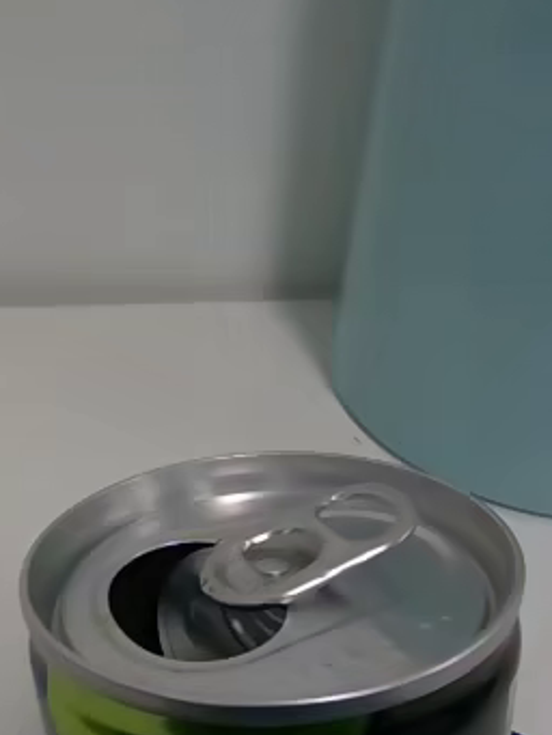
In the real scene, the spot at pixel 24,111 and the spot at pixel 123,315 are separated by 8.1cm, point to point.
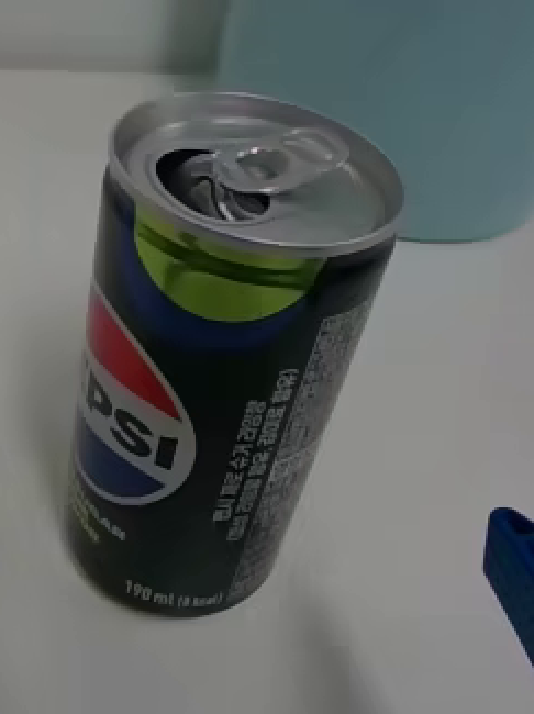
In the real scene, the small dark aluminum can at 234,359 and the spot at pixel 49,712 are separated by 8.3cm, point to point.
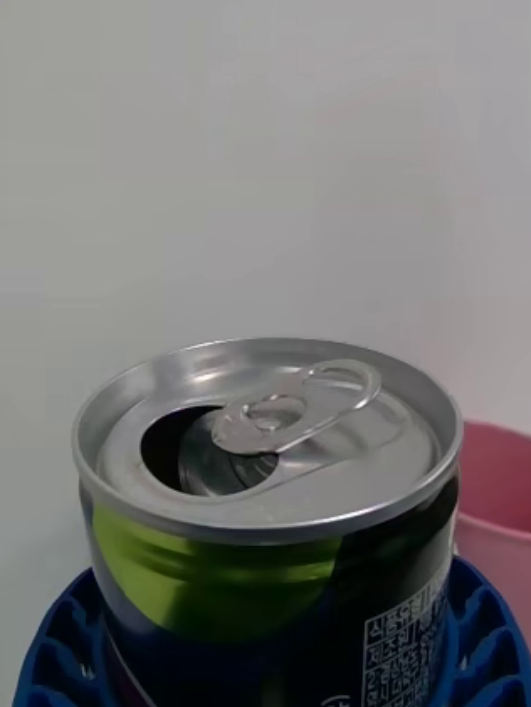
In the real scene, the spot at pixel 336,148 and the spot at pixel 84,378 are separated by 19.6cm, point to point.
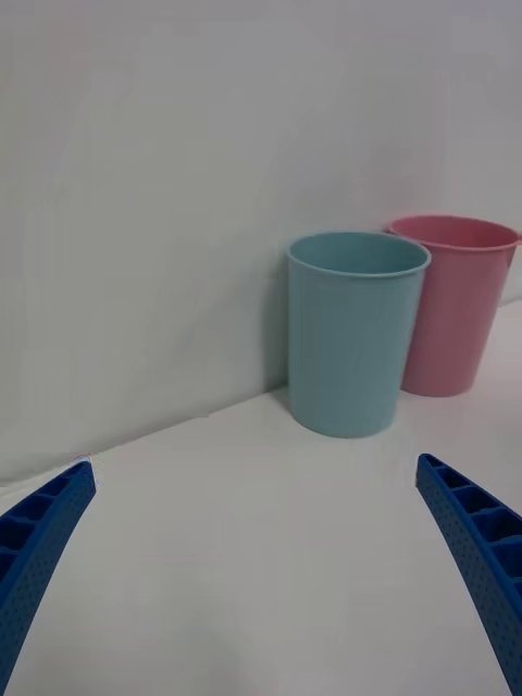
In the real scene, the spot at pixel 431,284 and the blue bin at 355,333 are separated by 14.5cm, point to point.
